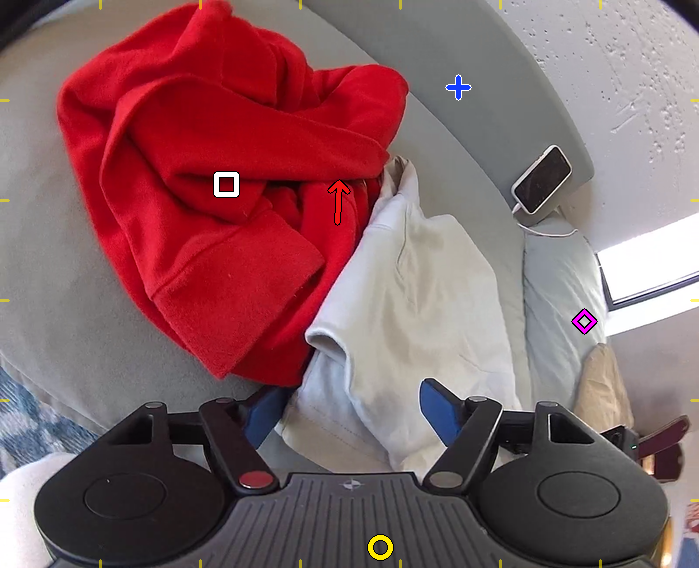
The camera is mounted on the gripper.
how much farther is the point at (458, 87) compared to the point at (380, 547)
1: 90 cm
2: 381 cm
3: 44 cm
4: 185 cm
3
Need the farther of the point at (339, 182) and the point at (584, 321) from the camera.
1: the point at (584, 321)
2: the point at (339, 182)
1
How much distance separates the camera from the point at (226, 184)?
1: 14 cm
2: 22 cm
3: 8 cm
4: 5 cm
1
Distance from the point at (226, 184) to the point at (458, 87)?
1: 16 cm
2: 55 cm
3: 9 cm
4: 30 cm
2
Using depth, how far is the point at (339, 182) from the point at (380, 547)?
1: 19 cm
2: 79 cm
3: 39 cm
1
